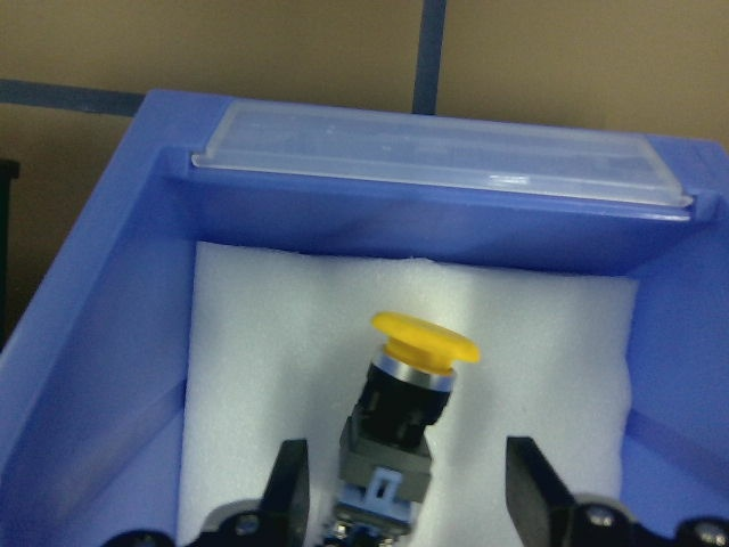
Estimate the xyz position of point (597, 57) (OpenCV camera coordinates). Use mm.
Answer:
(102, -95, 233)

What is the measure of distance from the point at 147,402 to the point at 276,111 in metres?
0.103

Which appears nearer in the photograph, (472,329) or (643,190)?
(643,190)

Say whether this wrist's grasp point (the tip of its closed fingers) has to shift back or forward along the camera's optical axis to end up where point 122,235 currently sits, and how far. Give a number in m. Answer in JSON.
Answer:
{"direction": "back", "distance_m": 0.024}

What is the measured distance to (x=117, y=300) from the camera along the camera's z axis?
0.136 meters

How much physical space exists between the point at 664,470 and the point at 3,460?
0.198 meters

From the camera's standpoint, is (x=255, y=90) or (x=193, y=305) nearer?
(x=193, y=305)

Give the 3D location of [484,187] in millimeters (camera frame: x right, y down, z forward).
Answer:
(37, -27, 167)

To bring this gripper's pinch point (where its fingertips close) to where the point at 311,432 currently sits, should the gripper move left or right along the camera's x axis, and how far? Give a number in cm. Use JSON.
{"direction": "left", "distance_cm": 3.3}

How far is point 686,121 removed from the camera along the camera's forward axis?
23.7cm

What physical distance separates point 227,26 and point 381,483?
192 millimetres

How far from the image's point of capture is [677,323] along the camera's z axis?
0.186 metres

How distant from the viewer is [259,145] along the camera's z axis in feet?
0.547

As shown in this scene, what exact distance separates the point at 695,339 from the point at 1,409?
19.5cm

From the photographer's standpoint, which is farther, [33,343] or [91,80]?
[91,80]

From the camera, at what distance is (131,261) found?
5.62 inches

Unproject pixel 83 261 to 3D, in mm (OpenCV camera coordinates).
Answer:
(-68, -3, 127)

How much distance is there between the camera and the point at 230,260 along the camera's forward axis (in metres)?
0.197

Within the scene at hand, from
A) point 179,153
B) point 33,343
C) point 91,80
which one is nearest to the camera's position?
point 33,343

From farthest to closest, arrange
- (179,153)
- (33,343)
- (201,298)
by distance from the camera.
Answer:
1. (201,298)
2. (179,153)
3. (33,343)

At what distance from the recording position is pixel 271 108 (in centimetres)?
18.0

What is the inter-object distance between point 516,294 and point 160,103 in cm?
14.6

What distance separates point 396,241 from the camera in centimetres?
19.5

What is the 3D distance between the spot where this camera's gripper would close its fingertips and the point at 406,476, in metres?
0.014

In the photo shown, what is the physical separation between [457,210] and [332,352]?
2.89 inches

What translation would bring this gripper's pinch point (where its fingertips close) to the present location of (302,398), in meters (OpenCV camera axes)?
(-0.036, -0.010, 0.043)

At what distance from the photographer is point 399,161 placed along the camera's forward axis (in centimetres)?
16.8
